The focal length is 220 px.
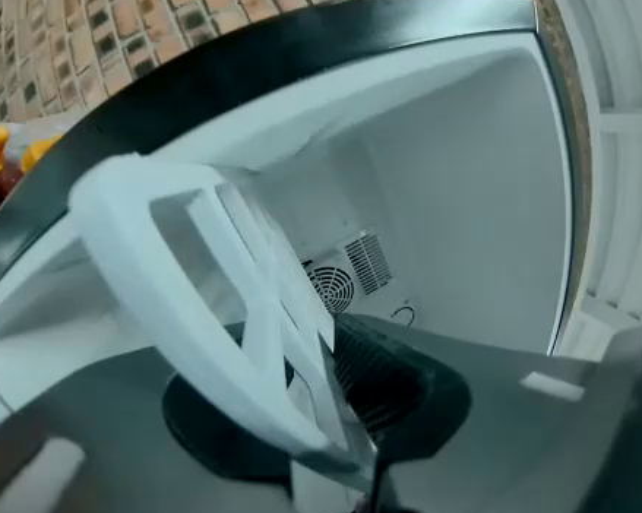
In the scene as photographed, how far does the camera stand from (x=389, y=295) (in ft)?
1.110

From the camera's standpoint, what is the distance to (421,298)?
0.351m

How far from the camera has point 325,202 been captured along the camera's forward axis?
26.5 centimetres

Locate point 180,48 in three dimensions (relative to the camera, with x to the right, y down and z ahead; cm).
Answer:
(-24.6, -34.9, 23.3)

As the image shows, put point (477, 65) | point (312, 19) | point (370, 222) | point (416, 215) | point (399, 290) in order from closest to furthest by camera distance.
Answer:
point (312, 19)
point (477, 65)
point (416, 215)
point (370, 222)
point (399, 290)

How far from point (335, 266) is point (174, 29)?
0.495 meters

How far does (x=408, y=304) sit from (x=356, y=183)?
0.709 feet

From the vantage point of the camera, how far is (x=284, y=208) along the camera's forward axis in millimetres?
257

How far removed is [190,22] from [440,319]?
654mm

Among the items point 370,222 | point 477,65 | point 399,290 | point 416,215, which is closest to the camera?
point 477,65

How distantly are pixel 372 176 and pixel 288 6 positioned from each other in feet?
1.188

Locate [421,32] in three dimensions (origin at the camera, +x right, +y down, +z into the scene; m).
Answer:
(0.032, -0.065, 0.042)

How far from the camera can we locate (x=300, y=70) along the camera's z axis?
0.042 meters

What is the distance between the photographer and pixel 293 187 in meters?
0.251

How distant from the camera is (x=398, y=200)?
261 mm

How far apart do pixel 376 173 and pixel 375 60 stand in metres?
0.233

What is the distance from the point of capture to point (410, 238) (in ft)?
0.949

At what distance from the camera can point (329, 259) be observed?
29.1 centimetres

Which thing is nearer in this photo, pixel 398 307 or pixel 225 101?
pixel 225 101

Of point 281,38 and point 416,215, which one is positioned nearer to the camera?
point 281,38

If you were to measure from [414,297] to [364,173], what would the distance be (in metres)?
0.215

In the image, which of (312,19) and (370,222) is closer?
(312,19)

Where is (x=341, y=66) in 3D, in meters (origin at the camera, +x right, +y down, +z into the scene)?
(0.006, -0.048, 0.043)
